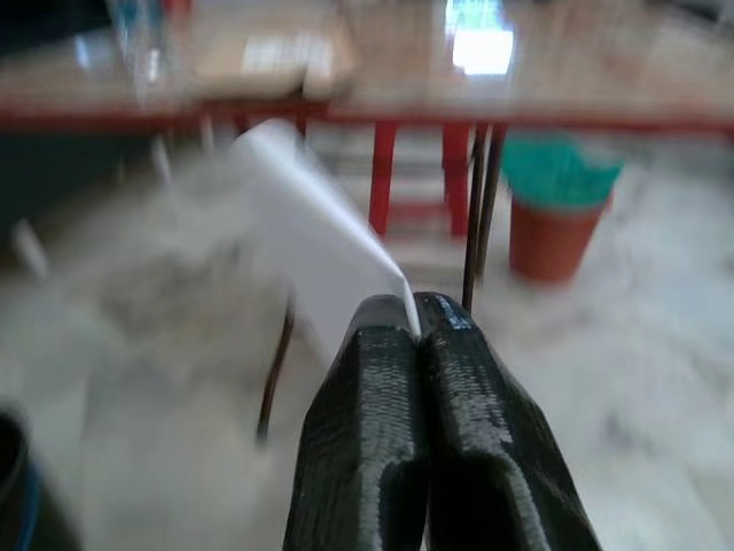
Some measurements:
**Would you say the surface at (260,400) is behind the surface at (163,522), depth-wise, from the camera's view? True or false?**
true

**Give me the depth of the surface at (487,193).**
85.7 cm

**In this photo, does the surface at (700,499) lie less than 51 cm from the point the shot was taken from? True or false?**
false

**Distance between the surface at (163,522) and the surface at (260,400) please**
28.6 cm

